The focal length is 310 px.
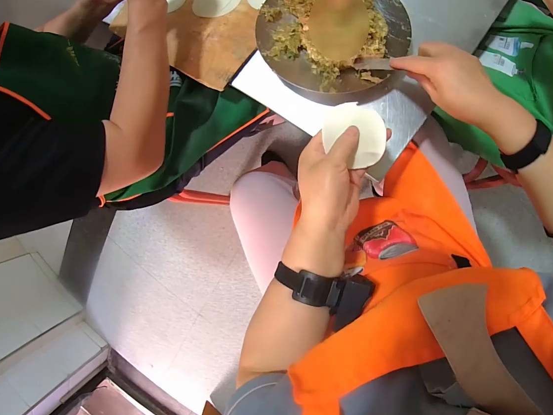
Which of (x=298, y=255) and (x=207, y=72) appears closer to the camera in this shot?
(x=298, y=255)

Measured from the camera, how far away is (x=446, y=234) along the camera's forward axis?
0.455 m

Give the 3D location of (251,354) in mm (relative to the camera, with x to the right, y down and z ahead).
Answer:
(-32, 171, 329)

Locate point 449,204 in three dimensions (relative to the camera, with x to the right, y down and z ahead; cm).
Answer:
(30.3, -1.3, 47.7)

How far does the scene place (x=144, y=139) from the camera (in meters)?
0.350

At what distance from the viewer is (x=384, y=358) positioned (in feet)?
0.677

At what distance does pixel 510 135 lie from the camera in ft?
0.840

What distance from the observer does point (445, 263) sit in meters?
0.395

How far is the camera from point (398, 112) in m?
0.423

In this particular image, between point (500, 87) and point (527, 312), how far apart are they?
1.439 ft

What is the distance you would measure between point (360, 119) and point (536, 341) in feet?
0.939

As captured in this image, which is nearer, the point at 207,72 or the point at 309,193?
the point at 309,193

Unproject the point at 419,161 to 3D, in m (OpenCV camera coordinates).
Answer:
(0.256, -0.090, 0.509)

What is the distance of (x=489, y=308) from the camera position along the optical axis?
0.198m

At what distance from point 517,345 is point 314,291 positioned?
0.216 m

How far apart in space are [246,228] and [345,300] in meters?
0.335

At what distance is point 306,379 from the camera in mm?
224

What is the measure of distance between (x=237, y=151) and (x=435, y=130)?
0.751 metres

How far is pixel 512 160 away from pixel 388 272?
0.229 m

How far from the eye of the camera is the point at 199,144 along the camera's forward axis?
53.7 cm
